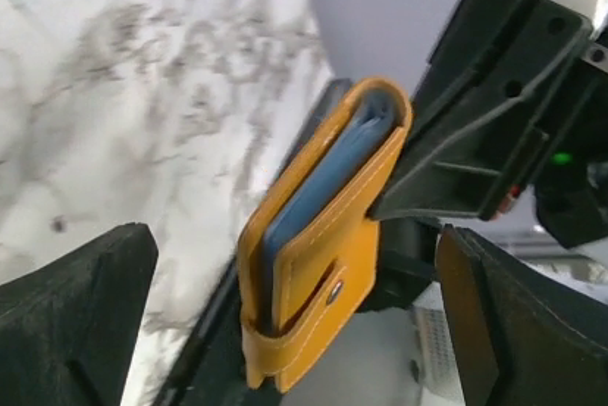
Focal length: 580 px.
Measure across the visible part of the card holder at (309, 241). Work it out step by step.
True size ≈ 8.9 cm
Edges: (244, 347), (410, 112)
Apparent size = sqrt((410 - 244)^2 + (347 - 112)^2) = 288 px
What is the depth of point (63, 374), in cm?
10.0
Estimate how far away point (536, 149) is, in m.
0.262
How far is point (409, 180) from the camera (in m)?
0.227
